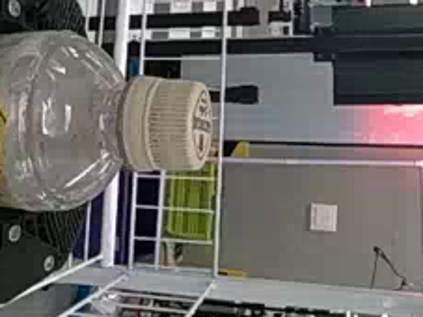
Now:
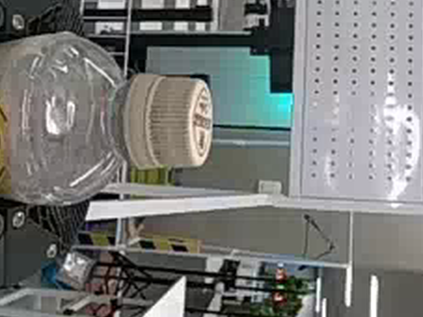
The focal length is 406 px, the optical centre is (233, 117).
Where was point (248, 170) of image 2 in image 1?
[300, 192]
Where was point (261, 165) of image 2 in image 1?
[315, 186]
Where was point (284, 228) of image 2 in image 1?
[343, 258]
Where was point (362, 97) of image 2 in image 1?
out of view
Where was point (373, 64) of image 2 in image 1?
out of view
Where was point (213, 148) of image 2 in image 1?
[258, 167]
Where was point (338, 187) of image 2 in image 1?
out of view
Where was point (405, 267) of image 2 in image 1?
out of view
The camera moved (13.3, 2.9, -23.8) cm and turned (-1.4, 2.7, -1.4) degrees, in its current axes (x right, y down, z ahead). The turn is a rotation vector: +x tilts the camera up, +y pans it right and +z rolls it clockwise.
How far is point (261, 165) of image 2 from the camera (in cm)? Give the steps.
In image 1: (315, 186)
Lens distortion: small
Without the rotation = (315, 186) rotated by (1.4, -2.7, 1.4) degrees = (293, 177)
Parallax in x = 293 - 261 = 32 px
Pixels from centre = 293 - 233 = 60 px
Depth = (focal length × move right - pixels from centre × move ahead) / parallax = (406 × 13.3 - 60 × (-23.8)) / 32 = (5399.8 - (-1428)) / 32 = 6827.8 / 32 = 213.4 cm
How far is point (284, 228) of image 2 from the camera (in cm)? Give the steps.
In image 1: (343, 258)
Lens distortion: small
Without the rotation = (343, 258) rotated by (1.4, -2.7, 1.4) degrees = (319, 248)
Parallax in x = 319 - 284 = 35 px
Pixels from centre = 319 - 233 = 86 px
Depth = (focal length × move right - pixels from centre × move ahead) / parallax = (406 × 13.3 - 86 × (-23.8)) / 35 = (5399.8 - (-2046.8)) / 35 = 7446.6 / 35 = 212.8 cm
